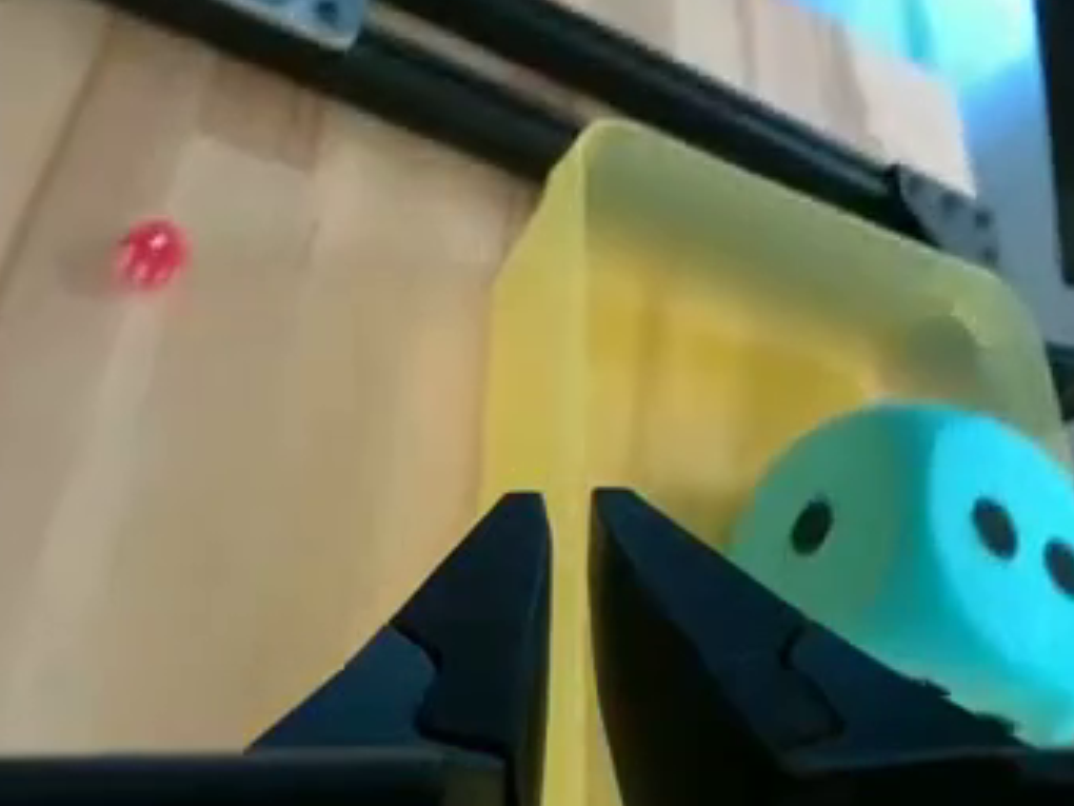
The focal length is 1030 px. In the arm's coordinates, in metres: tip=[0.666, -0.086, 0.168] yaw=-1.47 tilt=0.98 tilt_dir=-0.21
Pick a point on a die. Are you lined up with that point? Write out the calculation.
Die: pixel (939, 570)
Where the gripper would land if it went straight down: (240, 789)
Error right in the picture ≈ 0.153 m
Error up in the picture ≈ 0.051 m
Picture right, in the arm's axes = (cos(yaw), sin(yaw)) = (cos(-1.47), sin(-1.47)) = (0.101, -0.995)
Picture up, in the arm's axes = (-sin(yaw), cos(yaw)) = (0.995, 0.101)
Move = error right × picture right + error up × picture up = 0.153 × (0.101, -0.995) + 0.051 × (0.995, 0.101) = (0.066, -0.147) m
New position = tip + move = (0.666, -0.086) + (0.066, -0.147) = (0.732, -0.233) m
Distance to move = √(0.066² + (-0.147)²) = 0.161 m
Lined up (within 0.02 m)? 0.161 ≥ 0.02, so no
